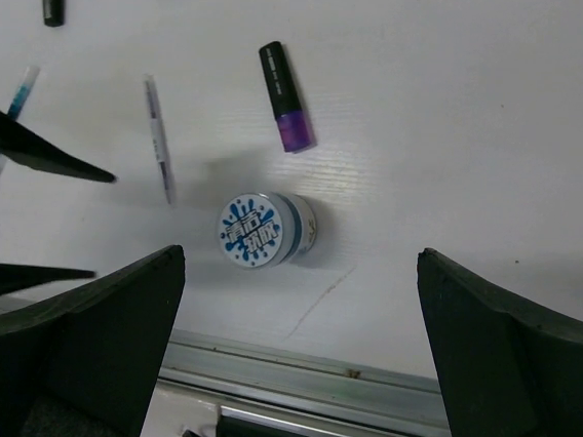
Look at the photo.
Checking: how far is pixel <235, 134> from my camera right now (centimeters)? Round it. ~41 centimeters.
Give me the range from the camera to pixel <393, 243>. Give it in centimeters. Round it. ~35 centimeters.
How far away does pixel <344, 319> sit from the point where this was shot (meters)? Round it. ~0.37 meters.
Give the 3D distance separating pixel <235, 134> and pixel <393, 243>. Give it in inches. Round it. ~7 inches.
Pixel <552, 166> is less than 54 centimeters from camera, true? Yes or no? Yes.
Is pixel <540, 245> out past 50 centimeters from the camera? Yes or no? No.
